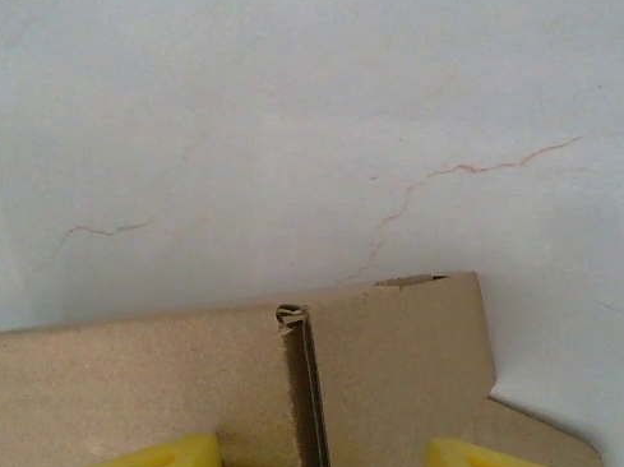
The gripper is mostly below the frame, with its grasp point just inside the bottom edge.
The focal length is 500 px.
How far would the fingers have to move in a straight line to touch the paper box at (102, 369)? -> Approximately 2.4 in
